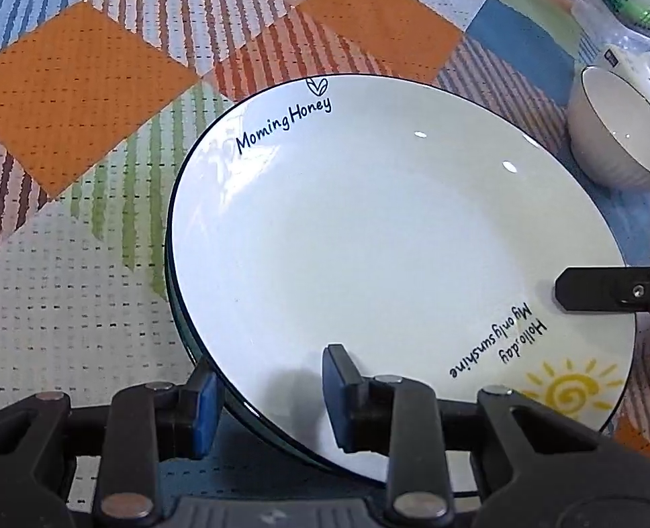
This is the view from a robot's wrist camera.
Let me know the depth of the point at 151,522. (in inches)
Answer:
About 2.3 in.
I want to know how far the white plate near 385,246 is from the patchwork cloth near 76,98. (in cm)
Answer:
Close to 21.0 cm.
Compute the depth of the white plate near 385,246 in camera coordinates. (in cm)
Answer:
The camera is 20.8 cm from the white plate near 385,246.
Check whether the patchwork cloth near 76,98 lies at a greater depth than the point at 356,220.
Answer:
Yes.
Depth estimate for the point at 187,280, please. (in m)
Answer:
Around 0.156 m.
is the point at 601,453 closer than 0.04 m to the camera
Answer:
No.
